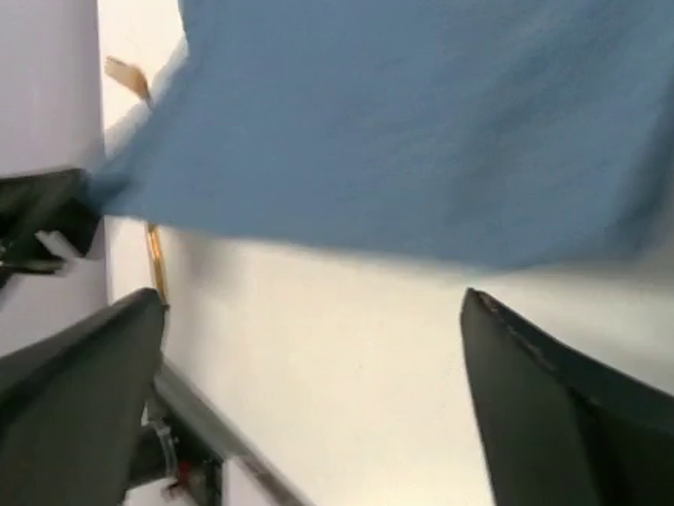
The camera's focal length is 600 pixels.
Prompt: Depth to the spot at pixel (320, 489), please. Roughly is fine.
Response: The spot at pixel (320, 489) sits about 45 cm away.

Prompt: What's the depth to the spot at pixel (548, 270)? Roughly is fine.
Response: 26 cm.

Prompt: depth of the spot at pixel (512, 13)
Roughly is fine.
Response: Around 26 cm.

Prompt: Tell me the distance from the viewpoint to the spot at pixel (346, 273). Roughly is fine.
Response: I'd estimate 39 cm.

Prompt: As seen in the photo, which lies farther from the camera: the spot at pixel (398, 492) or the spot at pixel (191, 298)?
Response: The spot at pixel (191, 298), it's more distant.

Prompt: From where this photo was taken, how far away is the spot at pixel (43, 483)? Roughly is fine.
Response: About 9 cm.

